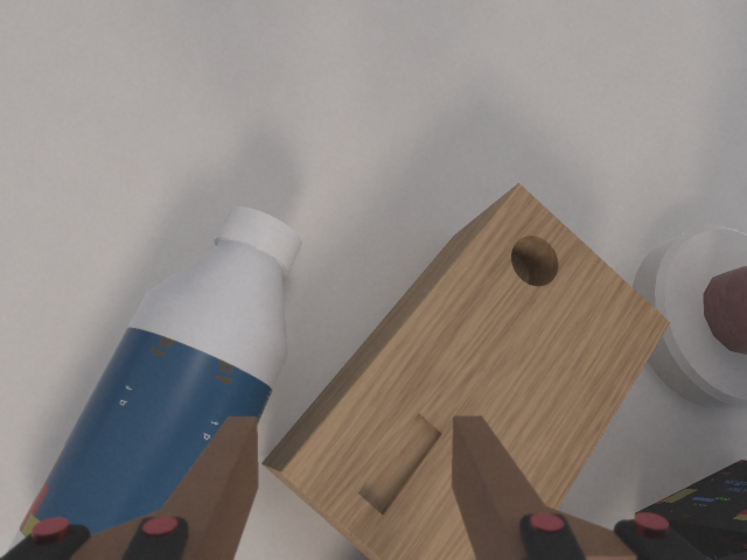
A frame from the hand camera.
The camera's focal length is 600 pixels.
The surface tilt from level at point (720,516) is 90°.
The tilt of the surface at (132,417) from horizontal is 21°.
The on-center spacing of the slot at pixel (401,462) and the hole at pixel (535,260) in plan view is 3.4 in.
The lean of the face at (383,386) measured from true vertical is 90°.
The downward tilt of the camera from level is 69°.
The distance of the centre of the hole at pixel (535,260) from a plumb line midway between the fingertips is 4.0 in.
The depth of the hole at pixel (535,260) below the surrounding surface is 0.8 in.
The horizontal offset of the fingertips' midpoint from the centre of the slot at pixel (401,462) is 1.0 in.
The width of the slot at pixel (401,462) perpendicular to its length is 0.4 in.
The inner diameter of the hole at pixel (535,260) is 0.7 in.
